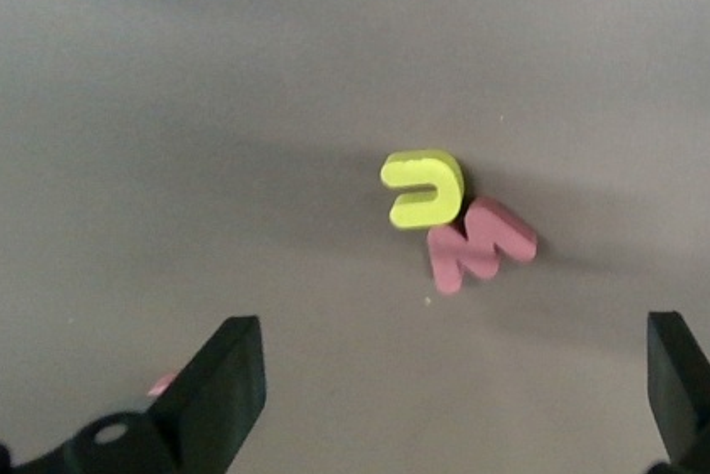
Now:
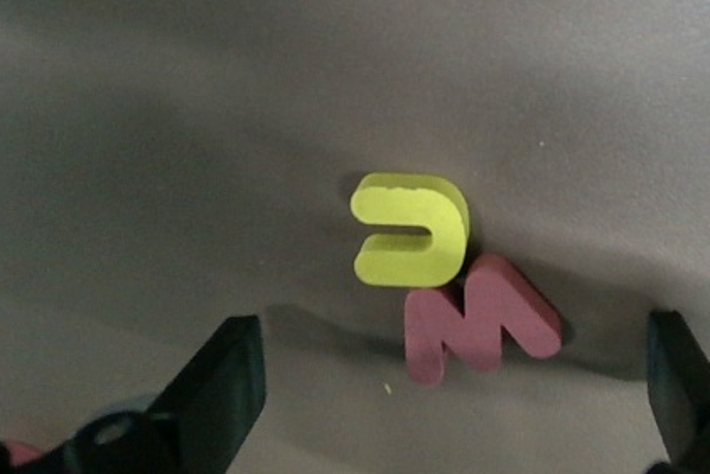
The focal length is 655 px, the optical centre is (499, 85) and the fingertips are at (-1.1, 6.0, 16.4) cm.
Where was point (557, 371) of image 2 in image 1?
[541, 271]
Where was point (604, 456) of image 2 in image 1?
[587, 331]
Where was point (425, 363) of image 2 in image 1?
[447, 276]
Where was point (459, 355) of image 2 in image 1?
[469, 267]
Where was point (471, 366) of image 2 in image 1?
[478, 275]
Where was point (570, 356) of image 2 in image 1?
[549, 259]
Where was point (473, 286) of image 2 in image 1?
[471, 220]
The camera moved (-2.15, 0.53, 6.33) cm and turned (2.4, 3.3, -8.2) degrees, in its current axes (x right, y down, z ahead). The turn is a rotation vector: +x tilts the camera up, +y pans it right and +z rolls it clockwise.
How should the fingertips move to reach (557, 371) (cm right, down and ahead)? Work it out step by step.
Same point in image 1: (541, 271)
Lens distortion: small
With the camera's turn undone = (541, 271) rotated by (-2.4, -3.3, 8.2) degrees = (474, 302)
Shift in x = 474 - 557 = -83 px
Pixels from centre = 474 - 499 = -25 px
Depth = (focal length × move right - pixels from centre × move ahead) / shift = (655 × (-2.15) - (-25) × 6.33) / (-83) = (-1408.25 - (-158.25)) / (-83) = -1250 / (-83) = 15.1 cm
Right of the camera = (x - centre x) × depth / focal length = (557 - 499) × 15.1 / 655 = 1.3 cm
Down from the camera = (y - centre y) × depth / focal length = (371 - 85) × 15.1 / 655 = 6.6 cm
Offset = (right, down, depth) - fingertips = (1.3, 6.6, 15.1) - (-1.1, 6.0, 16.4) = (2.4, 0.6, -1.3) cm
If I closed now, would that point be between the fingertips? maybe
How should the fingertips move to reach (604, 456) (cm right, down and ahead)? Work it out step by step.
Same point in image 1: (587, 331)
Lens distortion: small
With the camera's turn undone = (587, 331) rotated by (-2.4, -3.3, 8.2) degrees = (512, 369)
Shift in x = 512 - 604 = -92 px
Pixels from centre = 512 - 499 = 13 px
Depth = (focal length × move right - pixels from centre × move ahead) / shift = (655 × (-2.15) - 13 × 6.33) / (-92) = (-1408.25 - 82.29) / (-92) = -1490.54 / (-92) = 16.2 cm
Right of the camera = (x - centre x) × depth / focal length = (604 - 499) × 16.2 / 655 = 2.6 cm
Down from the camera = (y - centre y) × depth / focal length = (456 - 85) × 16.2 / 655 = 9.2 cm
Offset = (right, down, depth) - fingertips = (2.6, 9.2, 16.2) - (-1.1, 6.0, 16.4) = (3.7, 3.2, -0.2) cm
If I closed now, would that point be between the fingertips? no
